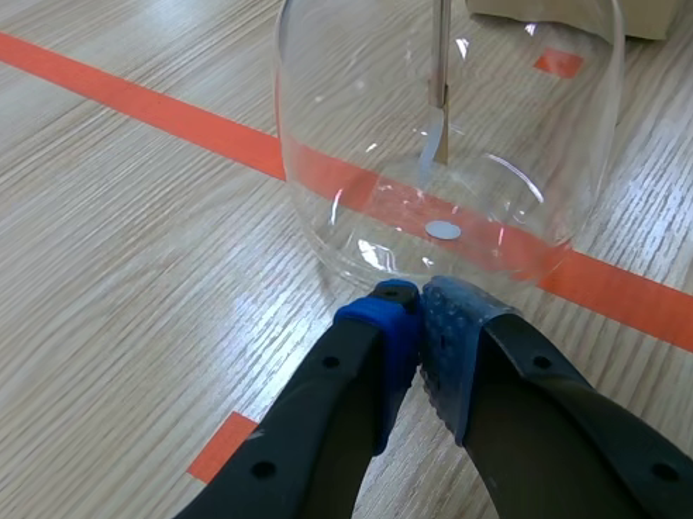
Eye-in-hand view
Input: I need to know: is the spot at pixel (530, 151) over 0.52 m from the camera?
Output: no
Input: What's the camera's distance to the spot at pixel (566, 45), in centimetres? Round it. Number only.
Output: 26
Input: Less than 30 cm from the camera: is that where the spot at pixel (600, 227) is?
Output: yes
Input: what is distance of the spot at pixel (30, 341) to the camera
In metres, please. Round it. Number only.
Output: 0.18
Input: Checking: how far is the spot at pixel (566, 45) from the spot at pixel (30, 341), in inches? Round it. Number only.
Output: 10
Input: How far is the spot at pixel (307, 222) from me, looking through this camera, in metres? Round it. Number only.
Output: 0.20
